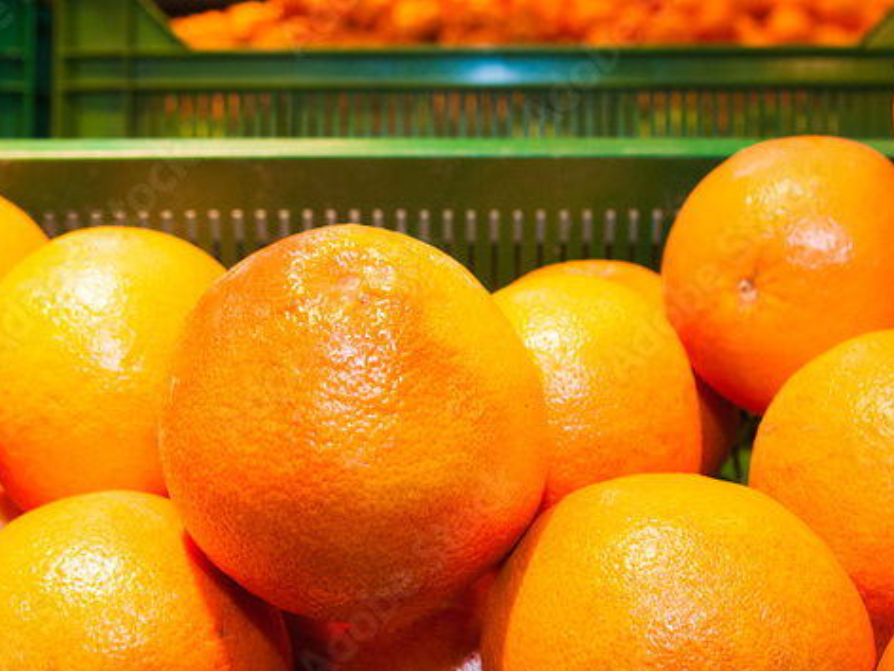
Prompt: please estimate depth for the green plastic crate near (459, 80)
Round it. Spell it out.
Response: fifty-eight centimetres

